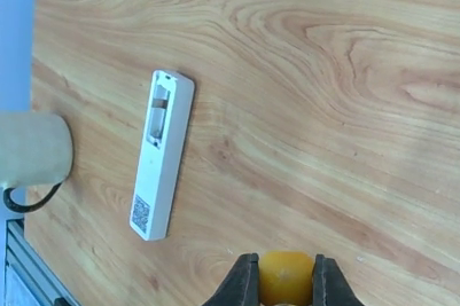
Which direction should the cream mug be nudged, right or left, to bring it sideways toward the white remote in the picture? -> Right.
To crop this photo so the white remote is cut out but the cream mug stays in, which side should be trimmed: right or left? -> Right.
